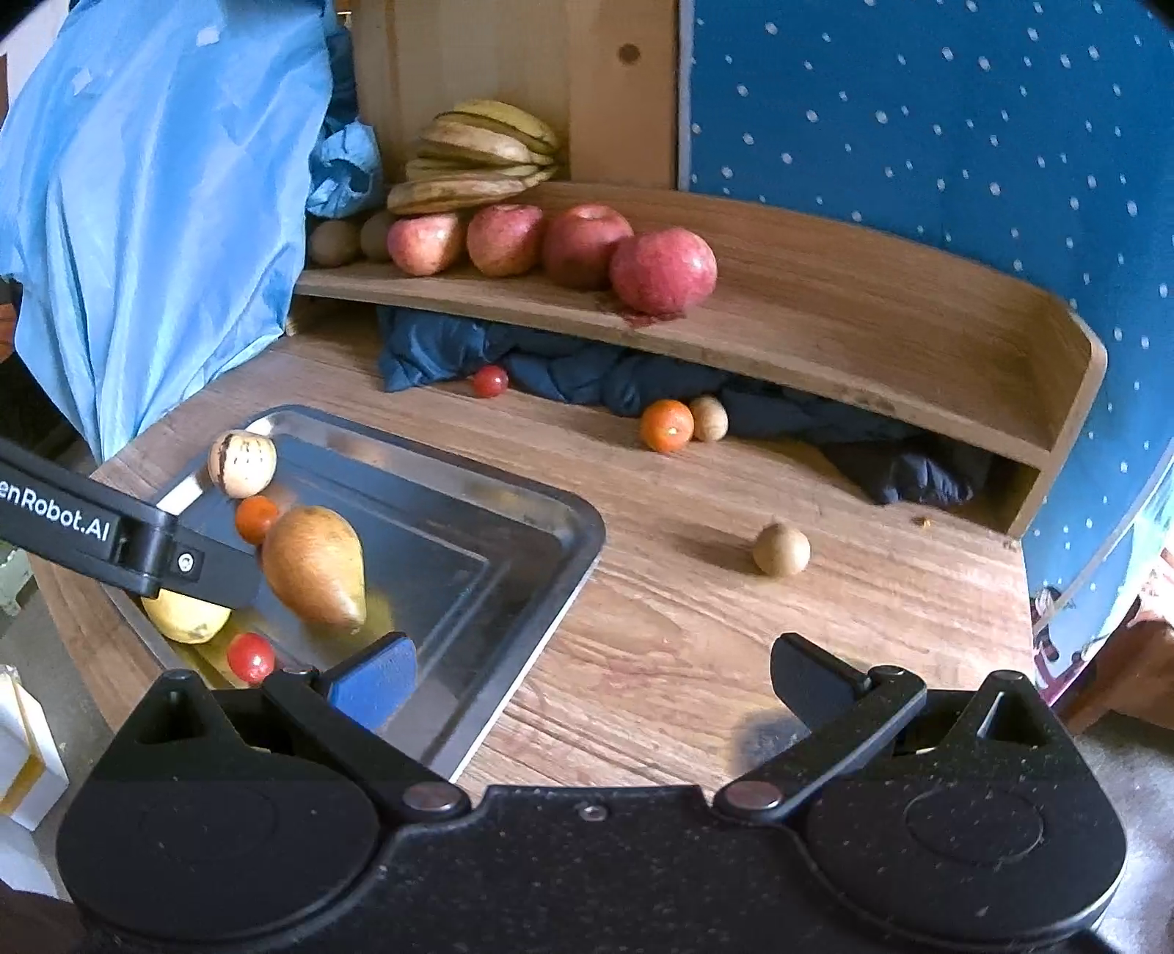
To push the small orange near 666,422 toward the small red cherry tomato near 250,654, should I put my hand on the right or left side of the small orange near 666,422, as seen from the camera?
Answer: Right.
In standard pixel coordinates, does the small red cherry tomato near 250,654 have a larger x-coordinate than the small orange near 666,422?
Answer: No.
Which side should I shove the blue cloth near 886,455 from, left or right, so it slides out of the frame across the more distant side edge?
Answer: Right.
